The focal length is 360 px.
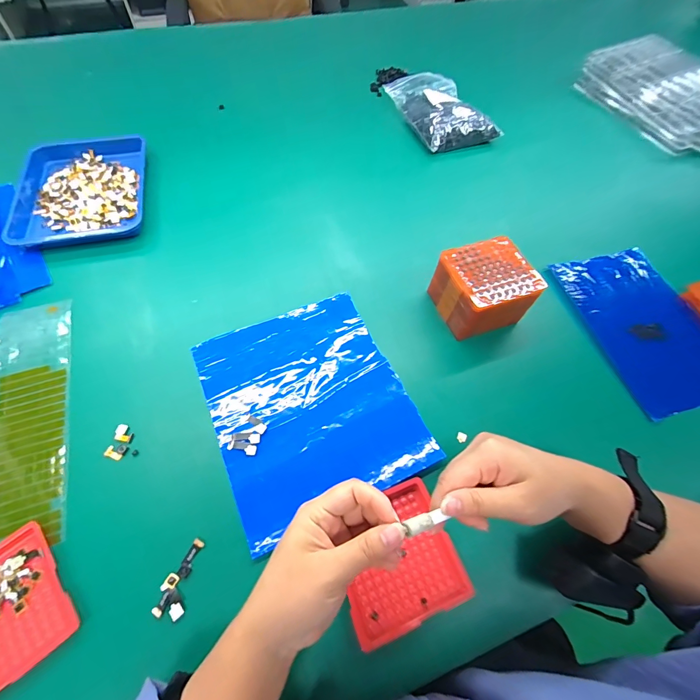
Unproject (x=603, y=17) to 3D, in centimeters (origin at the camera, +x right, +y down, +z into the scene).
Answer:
(59.8, -78.5, 85.4)

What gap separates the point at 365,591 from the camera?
0.982ft

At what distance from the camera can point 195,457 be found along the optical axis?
0.35 meters

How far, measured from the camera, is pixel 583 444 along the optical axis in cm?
44.7

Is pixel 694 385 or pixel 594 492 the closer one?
pixel 594 492

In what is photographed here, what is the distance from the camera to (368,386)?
1.288ft

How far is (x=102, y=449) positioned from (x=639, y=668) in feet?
1.55

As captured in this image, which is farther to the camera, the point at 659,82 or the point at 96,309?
the point at 659,82

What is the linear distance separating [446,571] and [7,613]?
1.148ft

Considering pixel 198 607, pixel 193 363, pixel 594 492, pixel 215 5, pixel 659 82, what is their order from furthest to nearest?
pixel 215 5, pixel 659 82, pixel 193 363, pixel 198 607, pixel 594 492

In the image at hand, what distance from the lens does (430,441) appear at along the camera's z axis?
1.194 feet

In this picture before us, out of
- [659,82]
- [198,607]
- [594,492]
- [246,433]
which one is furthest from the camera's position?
[659,82]

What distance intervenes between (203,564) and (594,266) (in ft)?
1.89

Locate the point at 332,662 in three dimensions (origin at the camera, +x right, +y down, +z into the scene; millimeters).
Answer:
(-13, 241, 279)

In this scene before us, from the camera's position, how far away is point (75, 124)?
27.65 inches

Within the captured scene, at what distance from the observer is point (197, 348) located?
0.41 meters

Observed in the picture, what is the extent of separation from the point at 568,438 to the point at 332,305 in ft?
1.13

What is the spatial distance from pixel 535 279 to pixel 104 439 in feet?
1.55

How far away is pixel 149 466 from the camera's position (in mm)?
347

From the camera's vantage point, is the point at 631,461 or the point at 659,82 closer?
the point at 631,461

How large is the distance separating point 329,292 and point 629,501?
13.81 inches

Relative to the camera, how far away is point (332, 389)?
39.1 centimetres

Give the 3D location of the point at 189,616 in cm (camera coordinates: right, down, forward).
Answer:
(-12.7, 21.1, 28.7)
